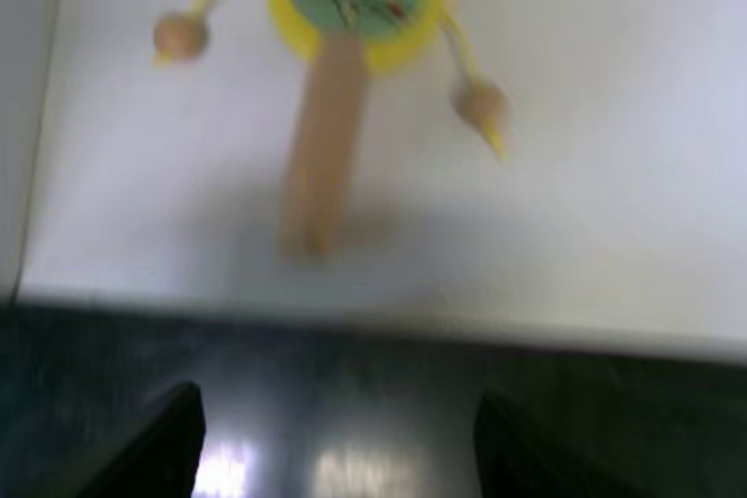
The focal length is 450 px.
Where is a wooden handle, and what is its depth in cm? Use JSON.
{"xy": [318, 173], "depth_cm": 13.8}
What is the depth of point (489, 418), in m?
0.090
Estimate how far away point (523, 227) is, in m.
0.141
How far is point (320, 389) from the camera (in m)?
0.214
